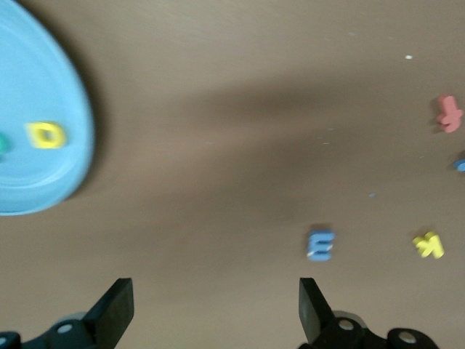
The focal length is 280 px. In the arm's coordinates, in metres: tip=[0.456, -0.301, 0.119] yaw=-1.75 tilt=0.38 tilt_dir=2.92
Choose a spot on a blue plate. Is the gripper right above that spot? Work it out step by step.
Blue plate: at (46, 113)
Where the gripper would land: (225, 182)
Offset right in the picture ≈ -0.154 m
Offset up in the picture ≈ 0.075 m
Picture right, in the arm's axes = (cos(yaw), sin(yaw)) = (cos(-1.75), sin(-1.75)) = (-0.178, -0.984)
Picture up, in the arm's axes = (-sin(yaw), cos(yaw)) = (0.984, -0.178)
Move = offset right × picture right + offset up × picture up = -0.154 × (-0.178, -0.984) + 0.075 × (0.984, -0.178) = (0.101, 0.138) m
Target = tip + move = (0.456, -0.301) + (0.101, 0.138) = (0.557, -0.163) m
Length of the move = √(0.101² + 0.138²) = 0.171 m
Lined up (within 0.02 m)? 0.171 ≥ 0.02, so no
